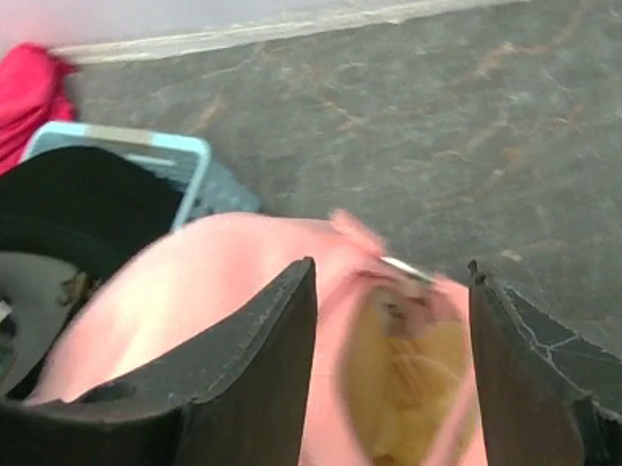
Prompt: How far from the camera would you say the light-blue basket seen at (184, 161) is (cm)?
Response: 48.3 centimetres

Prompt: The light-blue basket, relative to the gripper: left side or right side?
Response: Left

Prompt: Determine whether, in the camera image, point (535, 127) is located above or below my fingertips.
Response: Above

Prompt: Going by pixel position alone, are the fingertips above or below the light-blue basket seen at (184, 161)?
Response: Below

